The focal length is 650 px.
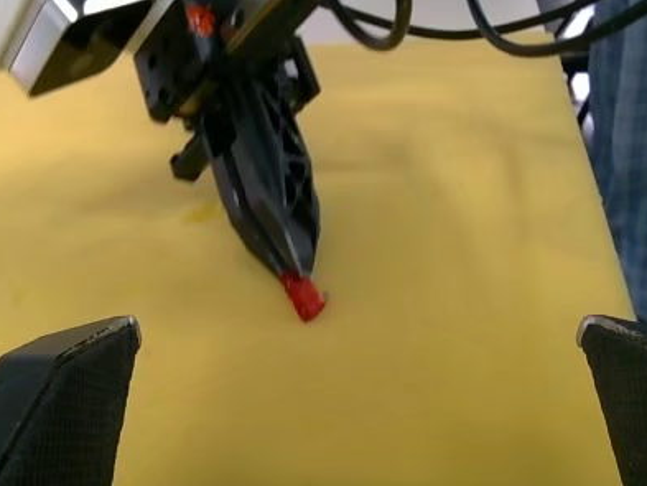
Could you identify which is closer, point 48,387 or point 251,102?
point 48,387

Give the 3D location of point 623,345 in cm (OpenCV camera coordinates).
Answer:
(4.2, 1.4, 9.1)

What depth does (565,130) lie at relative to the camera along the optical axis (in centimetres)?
33.2

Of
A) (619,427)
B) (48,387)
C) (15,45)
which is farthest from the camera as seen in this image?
(15,45)

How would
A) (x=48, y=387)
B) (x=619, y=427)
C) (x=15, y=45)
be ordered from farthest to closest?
(x=15, y=45) > (x=619, y=427) > (x=48, y=387)

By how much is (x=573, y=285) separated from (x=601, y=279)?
0.038 ft

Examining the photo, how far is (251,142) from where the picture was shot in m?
0.23

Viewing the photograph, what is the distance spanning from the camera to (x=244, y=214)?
23.2 cm

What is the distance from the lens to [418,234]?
0.26 m

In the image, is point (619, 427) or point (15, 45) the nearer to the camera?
point (619, 427)

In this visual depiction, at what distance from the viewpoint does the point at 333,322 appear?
0.21 metres

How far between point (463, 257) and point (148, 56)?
137 mm

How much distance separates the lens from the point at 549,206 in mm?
272

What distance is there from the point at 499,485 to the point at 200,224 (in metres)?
0.17

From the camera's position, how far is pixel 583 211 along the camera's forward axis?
0.27 metres

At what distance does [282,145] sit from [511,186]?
0.11m

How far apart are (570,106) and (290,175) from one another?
0.20 m

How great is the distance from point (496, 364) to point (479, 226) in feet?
0.27

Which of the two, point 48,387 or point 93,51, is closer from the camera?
point 48,387

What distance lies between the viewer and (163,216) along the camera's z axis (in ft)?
0.94

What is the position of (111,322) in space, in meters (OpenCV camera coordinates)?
(-0.032, 0.012, 0.095)

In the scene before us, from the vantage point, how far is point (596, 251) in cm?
24.2

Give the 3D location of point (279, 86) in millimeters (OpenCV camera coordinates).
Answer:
(-16, -56, 238)
